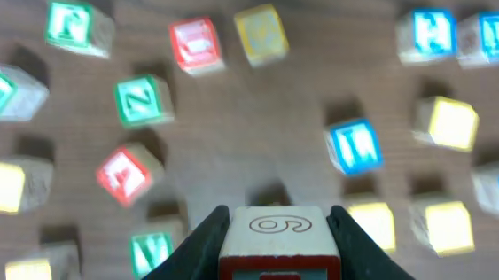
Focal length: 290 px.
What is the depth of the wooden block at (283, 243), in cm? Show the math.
Actual span ≈ 2.9 cm
Opposite edges: (223, 243), (335, 243)
Span in pixels = 335 − 223 = 112 px
Distance = focal length × actual span / span in pixels = 290 × 2.9 / 112 = 7.5 cm
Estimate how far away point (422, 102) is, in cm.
24.3
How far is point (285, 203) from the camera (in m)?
0.238
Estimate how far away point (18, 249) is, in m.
0.229
